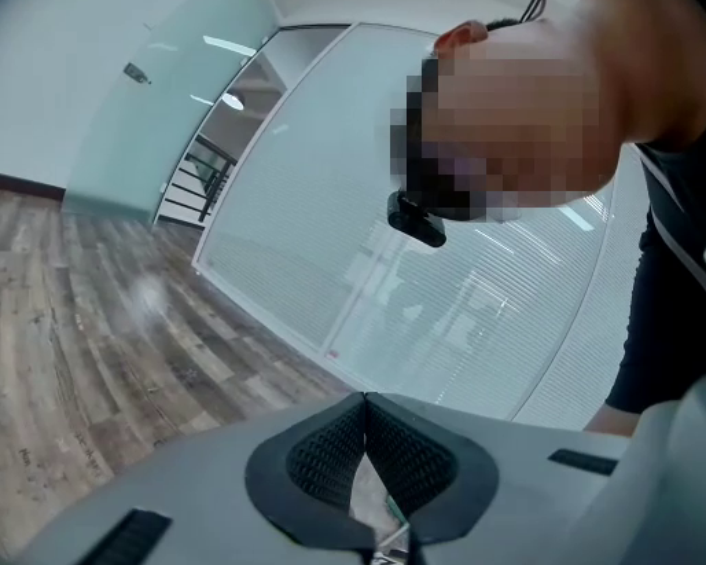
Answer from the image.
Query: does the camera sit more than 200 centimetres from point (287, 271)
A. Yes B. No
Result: B. No
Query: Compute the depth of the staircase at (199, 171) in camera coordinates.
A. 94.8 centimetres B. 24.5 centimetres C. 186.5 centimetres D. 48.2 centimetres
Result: C. 186.5 centimetres
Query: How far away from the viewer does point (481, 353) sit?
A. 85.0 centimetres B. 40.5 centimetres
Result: A. 85.0 centimetres
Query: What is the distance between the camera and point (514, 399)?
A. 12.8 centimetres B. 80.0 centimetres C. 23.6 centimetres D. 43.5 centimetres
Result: B. 80.0 centimetres
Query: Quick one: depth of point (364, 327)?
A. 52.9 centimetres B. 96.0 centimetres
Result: B. 96.0 centimetres
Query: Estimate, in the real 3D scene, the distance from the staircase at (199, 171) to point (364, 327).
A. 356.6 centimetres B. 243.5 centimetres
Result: B. 243.5 centimetres
